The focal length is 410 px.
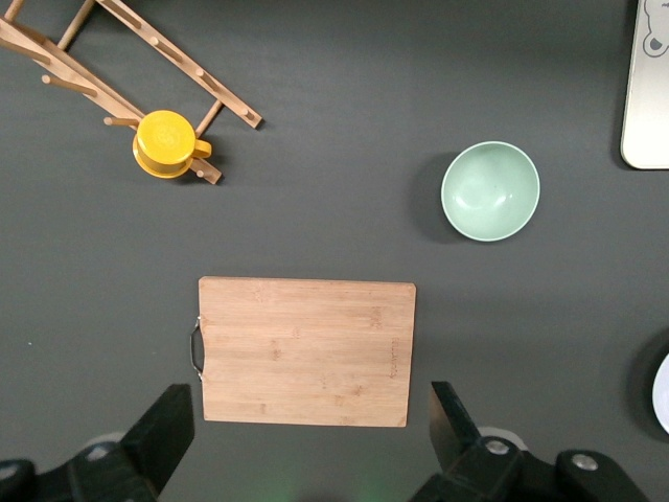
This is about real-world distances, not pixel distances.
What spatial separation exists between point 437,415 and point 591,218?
1.966 ft

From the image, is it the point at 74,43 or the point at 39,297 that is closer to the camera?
the point at 74,43

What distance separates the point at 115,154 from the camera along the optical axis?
0.60m

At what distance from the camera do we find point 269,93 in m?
0.58

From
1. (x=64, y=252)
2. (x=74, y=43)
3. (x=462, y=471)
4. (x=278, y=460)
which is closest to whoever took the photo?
(x=462, y=471)

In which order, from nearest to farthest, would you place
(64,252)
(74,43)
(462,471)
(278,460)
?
(462,471) → (74,43) → (64,252) → (278,460)

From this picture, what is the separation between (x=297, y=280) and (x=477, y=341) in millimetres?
302

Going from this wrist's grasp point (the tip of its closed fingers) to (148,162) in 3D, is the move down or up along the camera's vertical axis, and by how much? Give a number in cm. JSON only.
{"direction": "up", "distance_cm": 18.0}

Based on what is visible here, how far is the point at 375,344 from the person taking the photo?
63.1 centimetres

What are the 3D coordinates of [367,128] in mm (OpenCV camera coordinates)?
(43, -185, 590)

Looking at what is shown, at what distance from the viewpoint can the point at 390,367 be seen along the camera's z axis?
2.095ft

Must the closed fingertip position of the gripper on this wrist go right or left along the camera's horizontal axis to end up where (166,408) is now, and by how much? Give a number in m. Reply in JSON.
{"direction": "left", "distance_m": 0.045}

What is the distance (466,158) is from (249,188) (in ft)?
1.04

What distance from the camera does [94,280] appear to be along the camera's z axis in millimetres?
630

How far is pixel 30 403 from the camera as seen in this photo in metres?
0.67

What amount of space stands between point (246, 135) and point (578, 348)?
0.62 metres

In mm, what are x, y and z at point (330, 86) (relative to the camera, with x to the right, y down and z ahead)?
(-10, -243, 580)

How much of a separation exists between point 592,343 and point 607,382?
75 millimetres

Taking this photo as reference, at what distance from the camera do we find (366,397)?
0.65 m

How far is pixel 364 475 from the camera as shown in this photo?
688mm

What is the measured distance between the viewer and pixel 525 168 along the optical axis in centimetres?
55.5

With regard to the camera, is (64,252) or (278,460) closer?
(64,252)

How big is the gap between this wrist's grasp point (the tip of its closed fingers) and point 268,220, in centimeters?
47.3

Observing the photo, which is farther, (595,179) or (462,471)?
(595,179)

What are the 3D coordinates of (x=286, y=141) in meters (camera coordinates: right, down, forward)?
(-0.074, -0.167, 0.593)

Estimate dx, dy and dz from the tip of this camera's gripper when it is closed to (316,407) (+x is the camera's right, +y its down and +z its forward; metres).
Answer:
(-0.024, 0.183, 0.488)

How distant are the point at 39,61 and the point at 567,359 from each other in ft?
2.81
